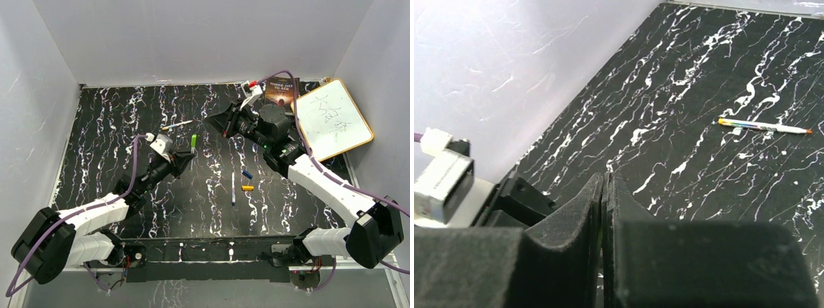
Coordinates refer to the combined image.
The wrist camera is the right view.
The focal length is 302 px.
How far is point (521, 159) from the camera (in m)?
0.747
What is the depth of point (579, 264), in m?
0.078
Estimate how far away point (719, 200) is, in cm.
43.4
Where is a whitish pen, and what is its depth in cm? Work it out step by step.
Position in the image: (764, 126)
Opposite edges: (717, 120), (811, 132)
Size in pixels = √((811 - 717)² + (132 - 120)²) = 95 px
Physical size ≈ 13.5 cm
Depth = focal length × physical size / size in pixels = 302 × 13.5 / 95 = 42.9 cm
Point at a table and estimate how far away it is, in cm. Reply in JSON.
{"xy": [715, 65], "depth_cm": 58.0}
